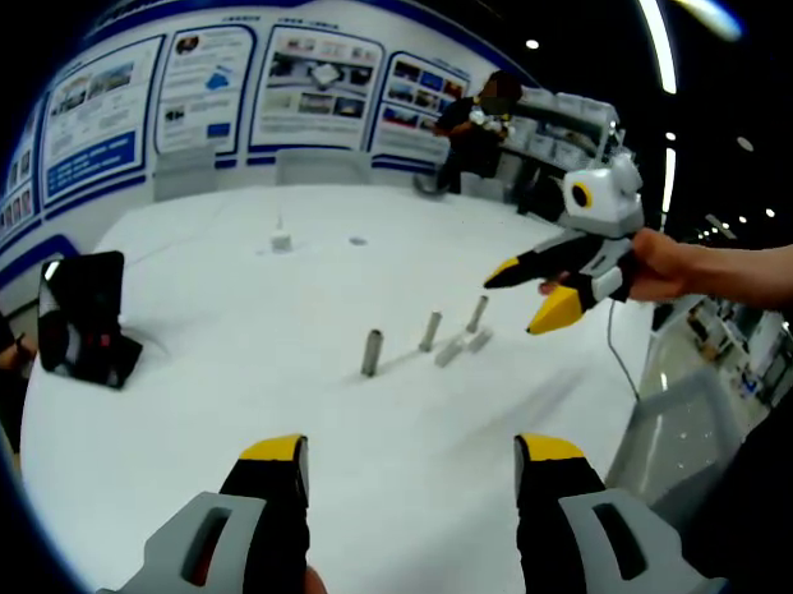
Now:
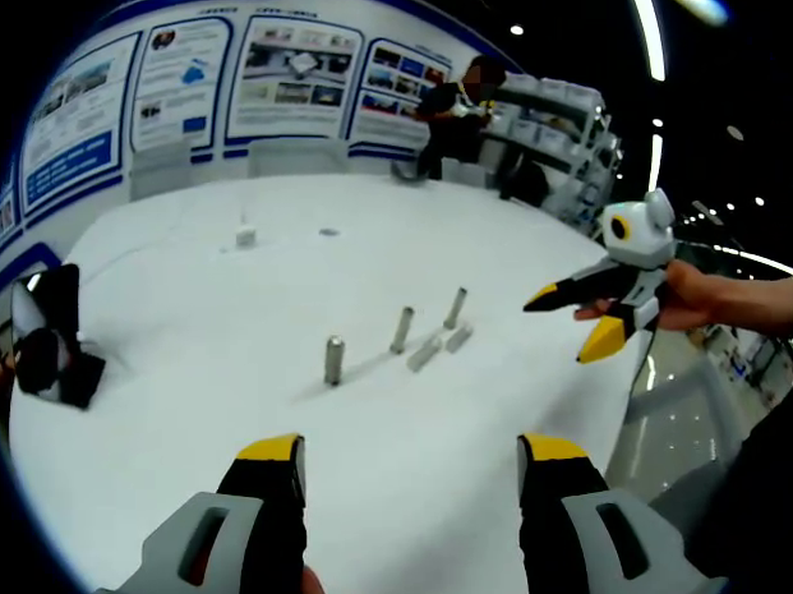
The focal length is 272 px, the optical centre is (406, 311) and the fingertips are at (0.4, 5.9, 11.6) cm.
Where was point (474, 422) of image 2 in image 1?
[493, 415]
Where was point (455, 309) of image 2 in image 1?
[477, 315]
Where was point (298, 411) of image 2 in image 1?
[334, 399]
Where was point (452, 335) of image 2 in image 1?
[474, 338]
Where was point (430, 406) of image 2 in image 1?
[455, 399]
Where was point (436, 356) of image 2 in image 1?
[460, 355]
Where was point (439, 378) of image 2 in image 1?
[463, 376]
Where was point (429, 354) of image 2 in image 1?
[454, 353]
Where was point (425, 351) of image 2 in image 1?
[450, 351]
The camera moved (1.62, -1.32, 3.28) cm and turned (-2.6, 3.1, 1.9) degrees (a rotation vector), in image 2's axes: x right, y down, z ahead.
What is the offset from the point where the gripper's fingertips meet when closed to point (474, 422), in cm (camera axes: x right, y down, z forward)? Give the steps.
Same point in image 1: (493, 415)
Lens distortion: small
Corrected for the turn = (493, 415) rotated by (2.6, -3.1, -1.9) degrees = (479, 397)
Disparity in y = 397 - 422 = -25 px
Pixels from centre = 397 - 311 = 86 px
Depth = (focal length · move down - pixels from centre · move ahead) / disparity = (272 · (-1.32) - 86 · 3.28) / (-25) = (-359.04 - 282.08) / (-25) = -641.12 / (-25) = 25.6 cm
Right of the camera ≈ 6.9 cm
Down from the camera ≈ 11.3 cm
From the fingertips = (right, down, depth) - fingertips = (6.9, 11.3, 25.6) - (0.4, 5.9, 11.6) = (6.5, 5.4, 14.0) cm
Would closing now pinch that exact spot? no
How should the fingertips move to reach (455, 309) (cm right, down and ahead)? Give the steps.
Same point in image 1: (477, 315)
Lens distortion: small
Corrected for the turn = (477, 315) rotated by (2.6, -3.1, -1.9) degrees = (461, 301)
Disparity in y = 301 - 309 = -8 px, too small to triangulate
Depth ≈ 33.9 cm
Right of the camera = (x - centre x) · depth / focal length = (455 - 406) · 33.9 / 272 = 6.1 cm
Down from the camera = (y - centre y) · depth / focal length = (309 - 311) · 33.9 / 272 = -0.2 cm
From the fingertips = (right, down, depth) - fingertips = (6.1, -0.2, 33.9) - (0.4, 5.9, 11.6) = (5.7, -6.1, 22.3) cm
Would closing now pinch that exact spot? no
